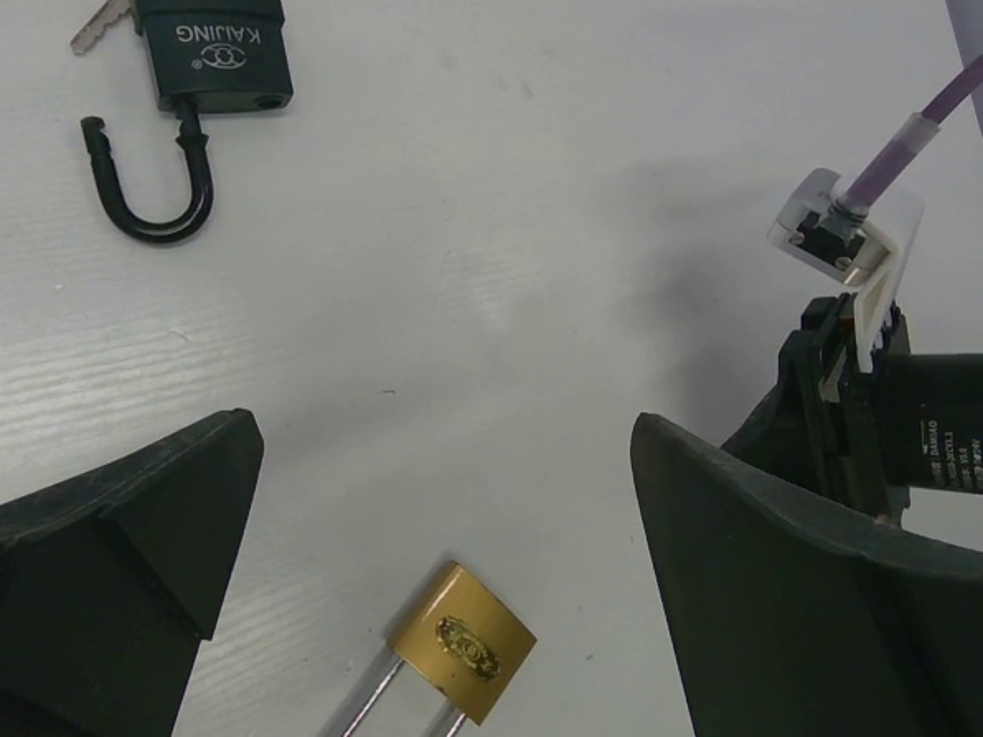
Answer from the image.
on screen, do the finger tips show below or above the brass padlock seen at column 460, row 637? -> above
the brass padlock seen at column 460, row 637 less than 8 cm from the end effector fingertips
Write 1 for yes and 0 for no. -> 0
